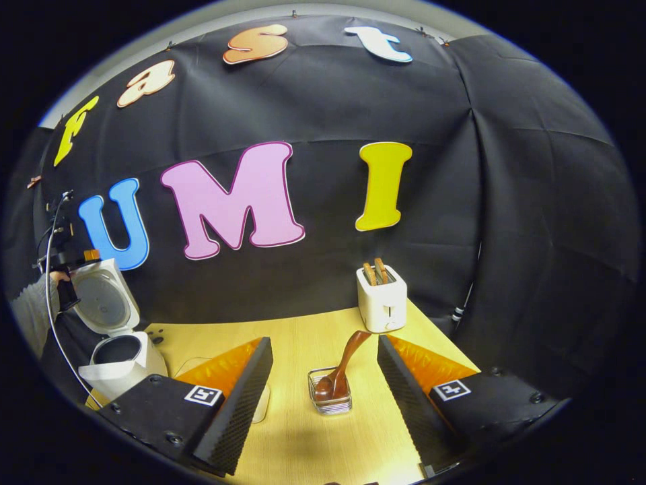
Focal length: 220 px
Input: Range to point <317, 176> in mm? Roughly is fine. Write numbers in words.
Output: five hundred thirty-three millimetres
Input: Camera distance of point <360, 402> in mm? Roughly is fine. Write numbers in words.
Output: three hundred twenty-nine millimetres
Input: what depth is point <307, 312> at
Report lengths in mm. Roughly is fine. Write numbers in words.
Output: seven hundred thirty millimetres
